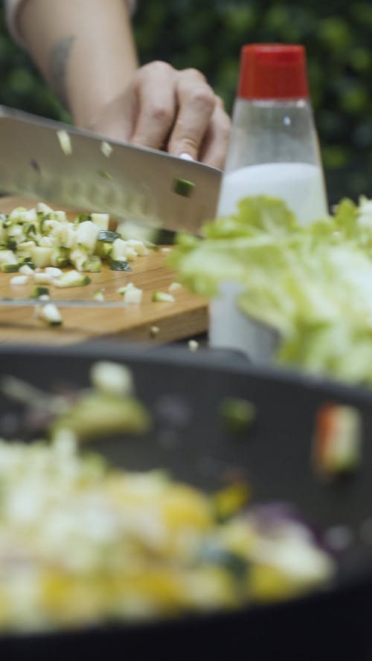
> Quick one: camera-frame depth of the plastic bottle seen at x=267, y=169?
Around 1.11 metres.
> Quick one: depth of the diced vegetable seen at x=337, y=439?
Around 0.76 metres.
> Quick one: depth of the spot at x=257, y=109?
Around 1.10 metres.
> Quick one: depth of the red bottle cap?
Around 1.06 metres.
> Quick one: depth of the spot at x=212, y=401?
Around 0.80 metres.
